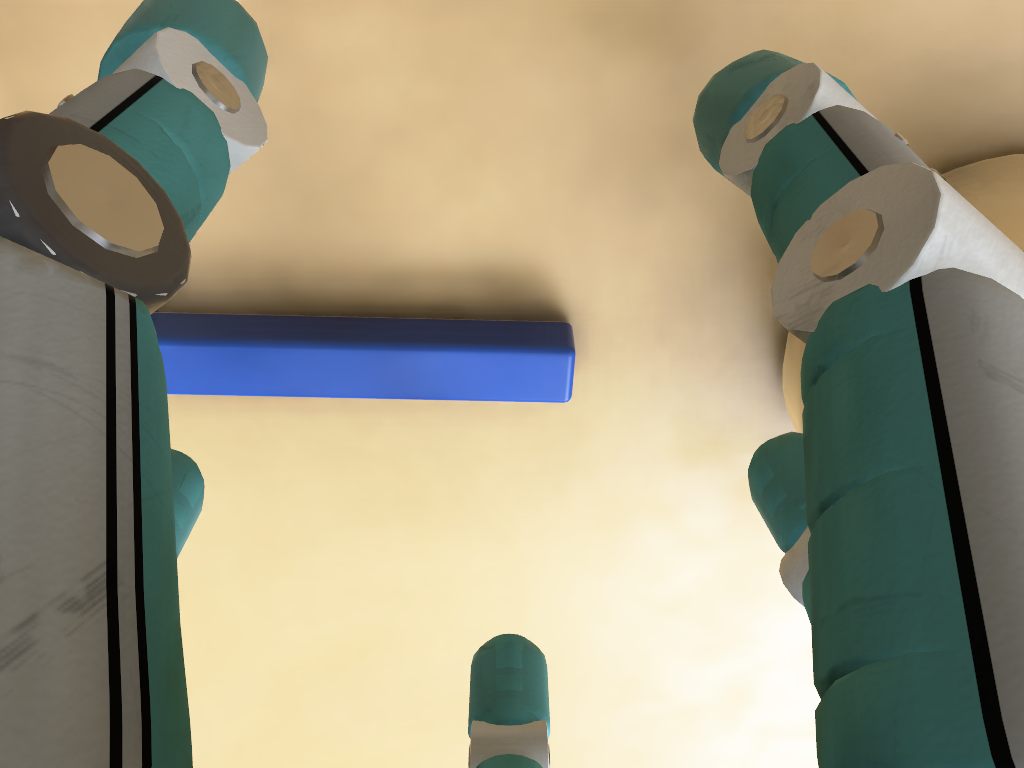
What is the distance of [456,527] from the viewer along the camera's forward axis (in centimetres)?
23.5

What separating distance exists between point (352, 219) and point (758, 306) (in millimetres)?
98

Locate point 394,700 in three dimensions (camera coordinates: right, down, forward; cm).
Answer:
(-4.2, 11.3, 28.4)

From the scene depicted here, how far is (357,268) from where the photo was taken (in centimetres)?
18.6

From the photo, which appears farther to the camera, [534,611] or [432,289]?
[534,611]

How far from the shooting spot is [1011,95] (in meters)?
0.16

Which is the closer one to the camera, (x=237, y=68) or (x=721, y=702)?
(x=237, y=68)

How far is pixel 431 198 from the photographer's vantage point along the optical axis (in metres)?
0.18

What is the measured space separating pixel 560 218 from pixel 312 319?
0.207 ft

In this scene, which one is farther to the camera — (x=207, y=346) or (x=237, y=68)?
(x=207, y=346)

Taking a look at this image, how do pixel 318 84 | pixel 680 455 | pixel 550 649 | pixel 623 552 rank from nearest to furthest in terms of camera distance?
pixel 318 84
pixel 680 455
pixel 623 552
pixel 550 649

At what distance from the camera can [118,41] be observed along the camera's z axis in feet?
0.31

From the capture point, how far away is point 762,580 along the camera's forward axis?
248 mm

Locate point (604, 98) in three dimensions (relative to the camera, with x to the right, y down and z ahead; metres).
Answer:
(0.019, -0.058, 0.164)

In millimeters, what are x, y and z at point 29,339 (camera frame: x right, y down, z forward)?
(-32, -3, 53)

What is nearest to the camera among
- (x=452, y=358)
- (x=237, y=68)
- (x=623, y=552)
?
(x=237, y=68)

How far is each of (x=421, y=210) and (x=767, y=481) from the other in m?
0.09

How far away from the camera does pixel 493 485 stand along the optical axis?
225mm

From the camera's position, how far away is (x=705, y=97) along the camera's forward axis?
115mm

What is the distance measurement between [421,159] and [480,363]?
0.05 m

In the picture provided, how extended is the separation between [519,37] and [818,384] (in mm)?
117

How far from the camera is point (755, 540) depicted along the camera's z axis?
23.8 cm

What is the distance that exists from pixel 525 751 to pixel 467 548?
0.266ft
